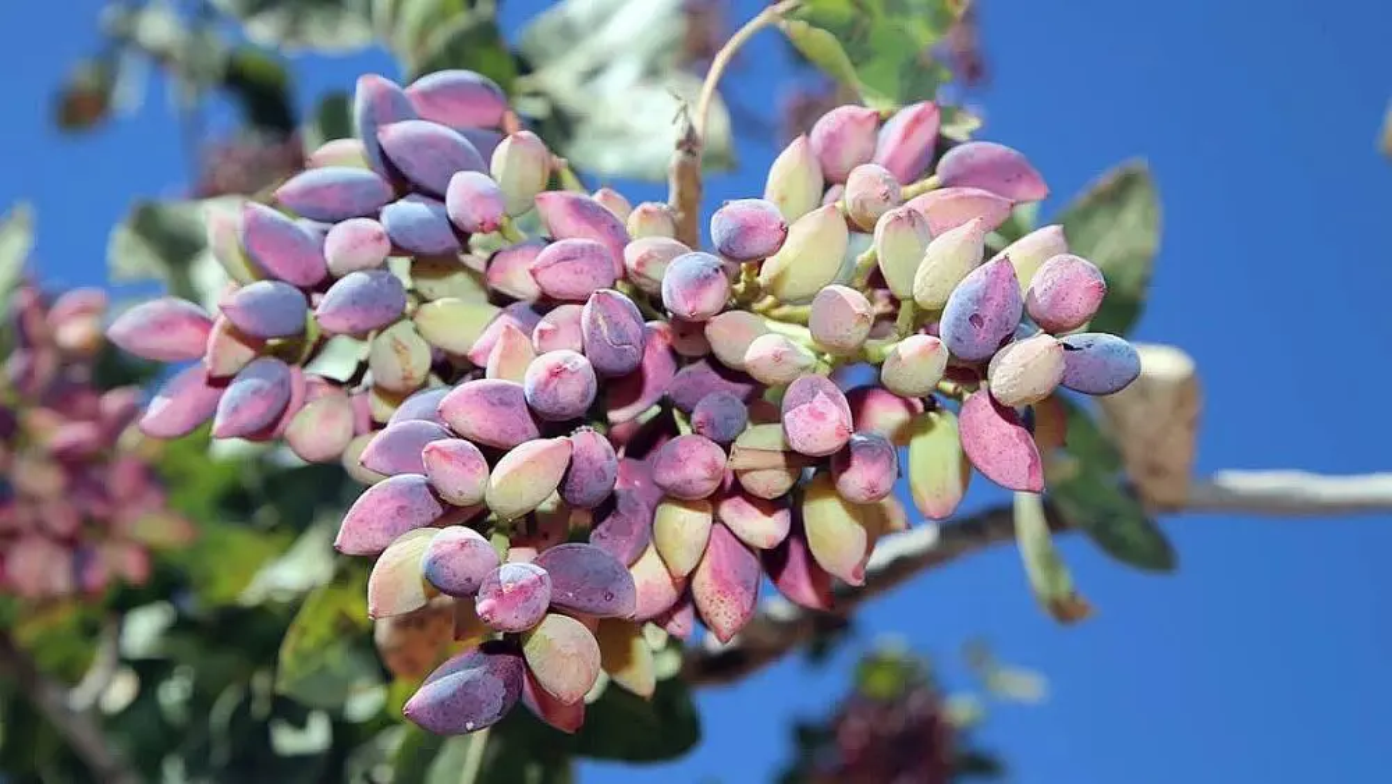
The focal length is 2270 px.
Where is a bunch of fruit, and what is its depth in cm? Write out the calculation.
Pixel: (625, 371)
Edge pixels: (159, 392), (1133, 357)
Span in the image = √((1133 - 159)² + (392 - 357)²) = 975 px
Physical span ≈ 15.5 cm
Distance from the camera = focal length · physical span / span in the image = 2270 · 15.5 / 975 = 36.1 cm
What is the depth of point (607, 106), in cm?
53.7
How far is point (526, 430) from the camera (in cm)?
34.7
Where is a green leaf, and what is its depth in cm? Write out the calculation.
Pixel: (1118, 240)
Edge pixels: (1117, 167), (1119, 333)
Span in the image = √((1119 - 1117)² + (333 - 167)²) = 166 px
Physical span ≈ 3.7 cm
Distance from the camera = focal length · physical span / span in the image = 2270 · 3.7 / 166 = 50.6 cm
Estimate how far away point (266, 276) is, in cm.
39.6
